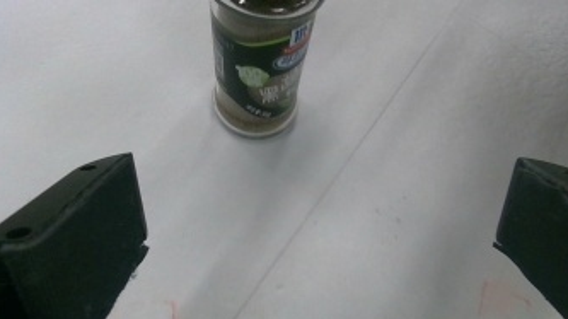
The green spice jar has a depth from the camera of 5.0 inches.
